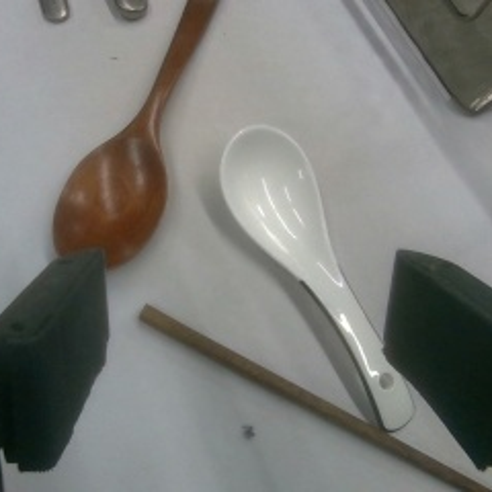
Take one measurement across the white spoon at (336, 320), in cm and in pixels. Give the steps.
Real span ≈ 13.2 cm
Endpoints: (242, 132), (391, 429)
Span in pixels = √((391 - 242)² + (429 - 132)²) = 332 px
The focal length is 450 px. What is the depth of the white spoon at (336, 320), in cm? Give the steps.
Depth = focal length · real span / span in pixels = 450 · 13.2 / 332 = 17.9 cm
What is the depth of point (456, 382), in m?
0.07
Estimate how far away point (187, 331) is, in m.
0.17
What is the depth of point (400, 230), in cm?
20.7
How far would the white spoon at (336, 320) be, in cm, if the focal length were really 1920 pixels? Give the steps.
Depth = focal length · real span / span in pixels = 1920 · 13.2 / 332 = 76.3 cm
